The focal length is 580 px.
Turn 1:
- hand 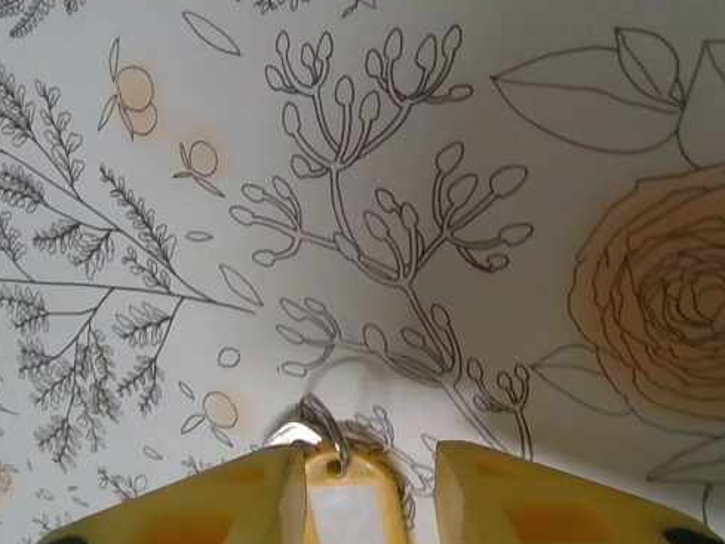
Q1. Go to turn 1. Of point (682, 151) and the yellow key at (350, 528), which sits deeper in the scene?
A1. yellow key at (350, 528)

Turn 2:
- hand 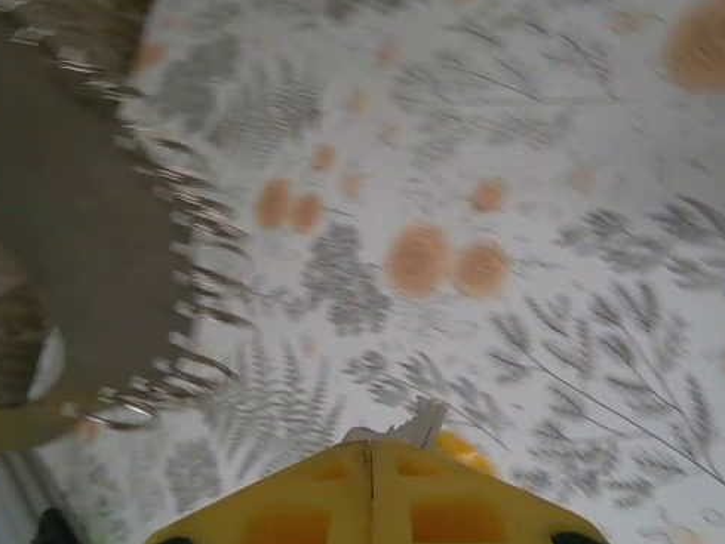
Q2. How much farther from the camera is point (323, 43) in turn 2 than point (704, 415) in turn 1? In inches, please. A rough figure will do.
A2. 13

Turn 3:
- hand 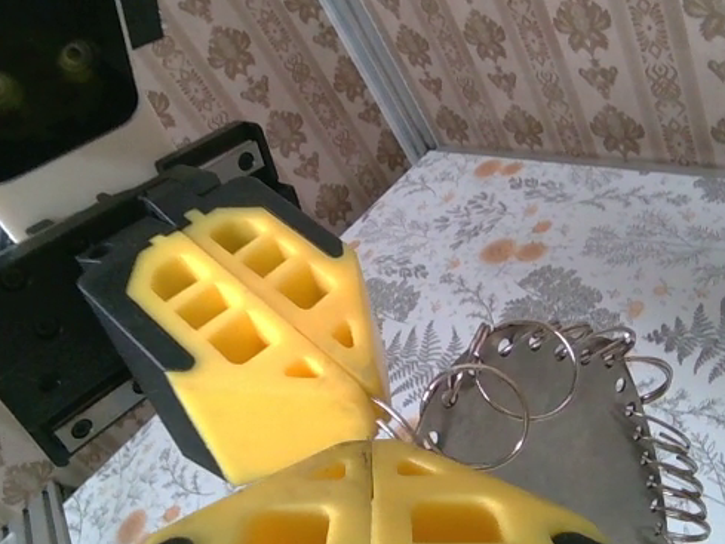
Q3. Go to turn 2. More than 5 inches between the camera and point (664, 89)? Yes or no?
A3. Yes.

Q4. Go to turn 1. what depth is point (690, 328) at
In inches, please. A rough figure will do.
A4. 3

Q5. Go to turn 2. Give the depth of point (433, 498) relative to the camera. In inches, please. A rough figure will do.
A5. 3

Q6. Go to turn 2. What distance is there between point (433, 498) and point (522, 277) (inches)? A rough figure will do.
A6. 8

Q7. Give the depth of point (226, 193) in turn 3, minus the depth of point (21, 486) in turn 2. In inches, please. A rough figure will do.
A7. -19

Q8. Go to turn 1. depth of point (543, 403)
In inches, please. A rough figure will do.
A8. 4

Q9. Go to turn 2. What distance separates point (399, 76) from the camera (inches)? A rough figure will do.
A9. 14

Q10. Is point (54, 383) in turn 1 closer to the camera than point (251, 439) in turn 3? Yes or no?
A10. No.

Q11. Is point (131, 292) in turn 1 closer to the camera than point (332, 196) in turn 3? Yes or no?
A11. Yes.

